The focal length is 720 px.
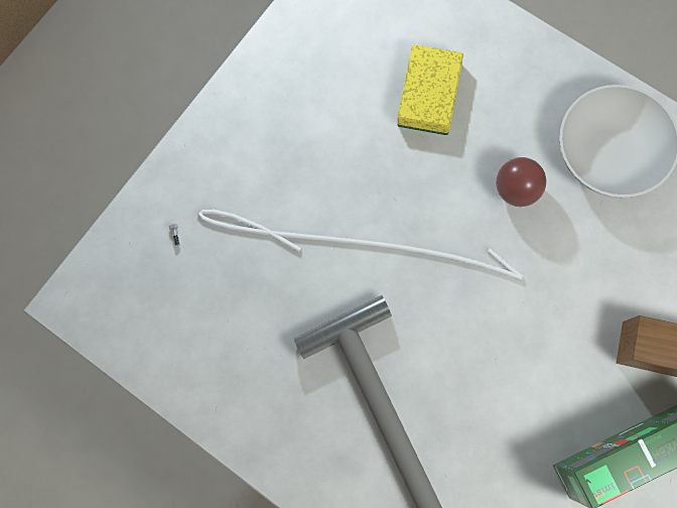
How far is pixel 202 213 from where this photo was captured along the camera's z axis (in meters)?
0.863

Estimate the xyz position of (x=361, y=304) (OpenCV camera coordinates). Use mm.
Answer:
(26, 57, 816)

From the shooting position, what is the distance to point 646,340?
0.743 m

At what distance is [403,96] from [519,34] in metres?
0.175

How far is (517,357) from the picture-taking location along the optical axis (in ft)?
2.643

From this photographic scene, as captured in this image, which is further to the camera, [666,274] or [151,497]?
[151,497]

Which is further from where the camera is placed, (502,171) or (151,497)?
(151,497)

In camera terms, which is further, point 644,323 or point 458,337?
point 458,337

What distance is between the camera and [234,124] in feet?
2.919

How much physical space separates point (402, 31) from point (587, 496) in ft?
1.892

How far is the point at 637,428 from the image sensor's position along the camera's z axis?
75.1 centimetres

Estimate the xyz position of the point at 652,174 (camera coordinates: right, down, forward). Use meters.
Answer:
(0.363, -0.092, 0.822)

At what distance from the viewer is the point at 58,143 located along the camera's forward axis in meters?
1.782

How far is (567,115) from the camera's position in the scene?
0.821 metres

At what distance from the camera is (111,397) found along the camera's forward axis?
164.1cm

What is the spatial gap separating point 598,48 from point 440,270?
1.163 metres

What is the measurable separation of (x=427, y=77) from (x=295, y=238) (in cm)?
24.7
